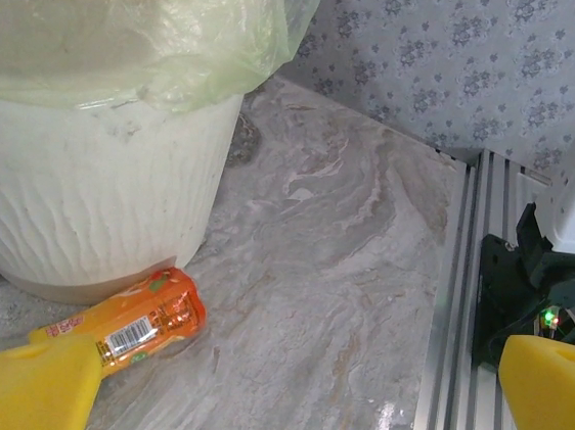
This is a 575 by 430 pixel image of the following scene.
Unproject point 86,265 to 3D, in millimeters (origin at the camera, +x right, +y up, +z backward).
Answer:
(-155, -39, -312)

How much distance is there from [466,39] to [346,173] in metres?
0.29

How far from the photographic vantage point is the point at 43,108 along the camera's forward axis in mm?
181

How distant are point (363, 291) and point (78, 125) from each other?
0.35 meters

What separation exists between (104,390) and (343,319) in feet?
0.77

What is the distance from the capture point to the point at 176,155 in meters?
0.25

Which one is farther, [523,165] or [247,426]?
[523,165]

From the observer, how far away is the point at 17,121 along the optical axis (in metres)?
0.18

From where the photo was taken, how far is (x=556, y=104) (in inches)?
24.18

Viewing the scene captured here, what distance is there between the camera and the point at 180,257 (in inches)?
15.28

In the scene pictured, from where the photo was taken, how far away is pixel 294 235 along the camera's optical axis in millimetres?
483

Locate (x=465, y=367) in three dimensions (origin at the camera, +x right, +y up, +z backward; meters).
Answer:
(0.193, -0.165, -0.432)

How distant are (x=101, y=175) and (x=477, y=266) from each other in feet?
1.56

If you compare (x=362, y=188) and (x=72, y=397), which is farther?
(x=362, y=188)

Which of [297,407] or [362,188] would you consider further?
[362,188]

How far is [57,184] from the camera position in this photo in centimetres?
22.8

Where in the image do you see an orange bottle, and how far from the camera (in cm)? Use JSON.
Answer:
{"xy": [131, 325], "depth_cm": 31.6}

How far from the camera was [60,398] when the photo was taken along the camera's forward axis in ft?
0.27
